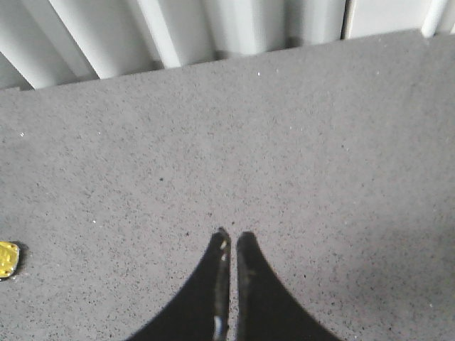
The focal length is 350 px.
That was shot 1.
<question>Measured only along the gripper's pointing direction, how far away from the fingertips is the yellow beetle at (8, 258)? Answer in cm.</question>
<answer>28</answer>
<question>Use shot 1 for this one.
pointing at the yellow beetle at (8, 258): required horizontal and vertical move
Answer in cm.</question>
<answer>left: 28 and down: 20</answer>
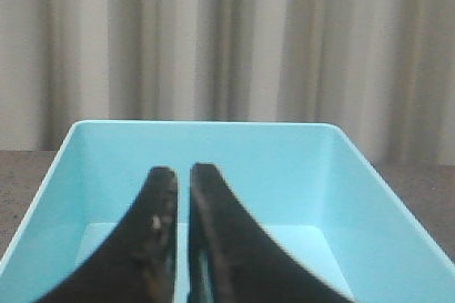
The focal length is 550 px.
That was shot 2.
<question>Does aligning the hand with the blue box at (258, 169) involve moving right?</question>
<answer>yes</answer>
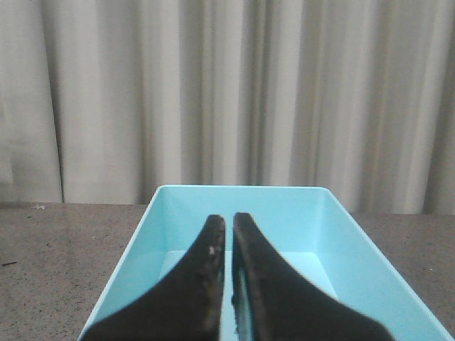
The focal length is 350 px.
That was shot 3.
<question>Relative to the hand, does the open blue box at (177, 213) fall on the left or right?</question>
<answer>left</answer>
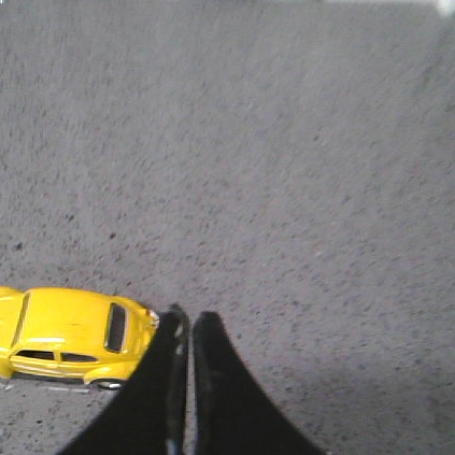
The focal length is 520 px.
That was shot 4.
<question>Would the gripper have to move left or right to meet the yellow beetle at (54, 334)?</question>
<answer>left</answer>
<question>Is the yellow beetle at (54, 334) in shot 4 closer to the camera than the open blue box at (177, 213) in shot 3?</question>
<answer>yes</answer>
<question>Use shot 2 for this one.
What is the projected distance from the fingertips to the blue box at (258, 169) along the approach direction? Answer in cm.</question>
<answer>34</answer>
